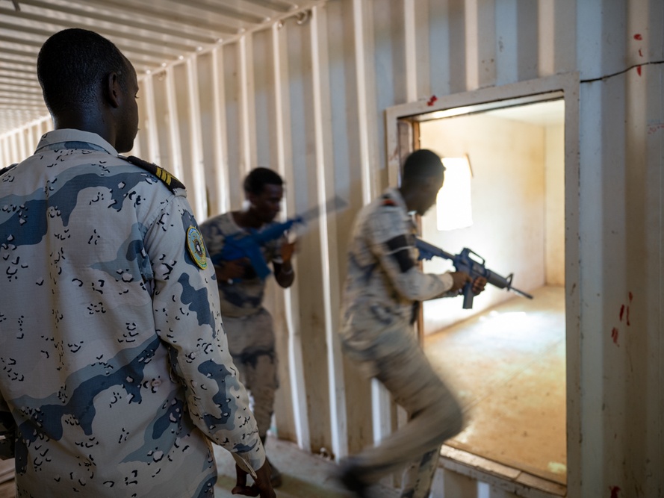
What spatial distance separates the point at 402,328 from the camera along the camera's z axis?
240 cm

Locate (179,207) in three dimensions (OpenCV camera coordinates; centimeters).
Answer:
(-38, -10, 117)

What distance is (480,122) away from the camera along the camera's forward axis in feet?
23.5

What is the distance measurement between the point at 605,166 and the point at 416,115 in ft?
3.28

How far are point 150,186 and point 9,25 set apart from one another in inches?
118

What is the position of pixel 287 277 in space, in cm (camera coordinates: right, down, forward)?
(-29, 18, 303)

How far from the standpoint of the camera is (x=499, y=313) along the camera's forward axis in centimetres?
709

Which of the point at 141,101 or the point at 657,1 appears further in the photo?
the point at 141,101

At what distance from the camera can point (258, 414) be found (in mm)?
2934

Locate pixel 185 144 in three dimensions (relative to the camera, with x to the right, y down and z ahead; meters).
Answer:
(-1.29, -0.92, 4.11)

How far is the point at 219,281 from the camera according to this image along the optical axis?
9.17ft

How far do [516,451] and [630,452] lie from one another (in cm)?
117

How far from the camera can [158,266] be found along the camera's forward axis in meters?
1.10

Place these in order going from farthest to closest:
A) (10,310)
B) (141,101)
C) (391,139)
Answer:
(141,101) → (391,139) → (10,310)

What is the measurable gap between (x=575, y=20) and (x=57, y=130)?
2.13m

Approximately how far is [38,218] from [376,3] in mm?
2353

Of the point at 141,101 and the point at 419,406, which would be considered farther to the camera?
the point at 141,101

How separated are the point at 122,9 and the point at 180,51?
2.63 feet

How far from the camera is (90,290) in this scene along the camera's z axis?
3.60 feet

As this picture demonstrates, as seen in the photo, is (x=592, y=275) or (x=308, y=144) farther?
(x=308, y=144)

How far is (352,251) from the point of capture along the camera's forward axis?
250 centimetres

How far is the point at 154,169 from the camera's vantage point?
1.17m

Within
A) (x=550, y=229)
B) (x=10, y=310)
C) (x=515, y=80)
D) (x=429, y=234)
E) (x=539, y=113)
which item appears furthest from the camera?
(x=550, y=229)
